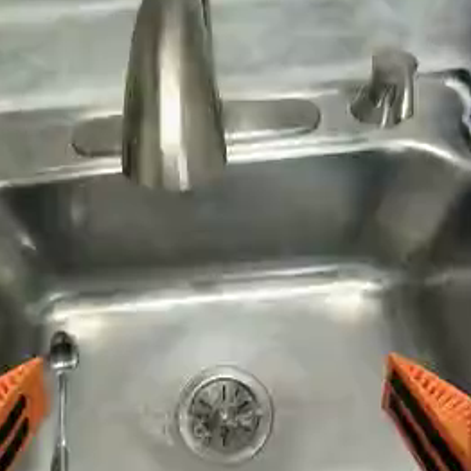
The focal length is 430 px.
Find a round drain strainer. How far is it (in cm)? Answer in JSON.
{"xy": [223, 416], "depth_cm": 52.3}
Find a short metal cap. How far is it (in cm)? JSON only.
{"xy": [387, 88], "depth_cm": 42.3}
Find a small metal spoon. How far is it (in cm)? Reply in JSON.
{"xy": [63, 403], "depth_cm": 53.2}
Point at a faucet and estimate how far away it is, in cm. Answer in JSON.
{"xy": [171, 88], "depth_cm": 19.4}
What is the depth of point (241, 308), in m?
0.580
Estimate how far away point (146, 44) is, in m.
0.199
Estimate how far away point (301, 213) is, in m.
0.507
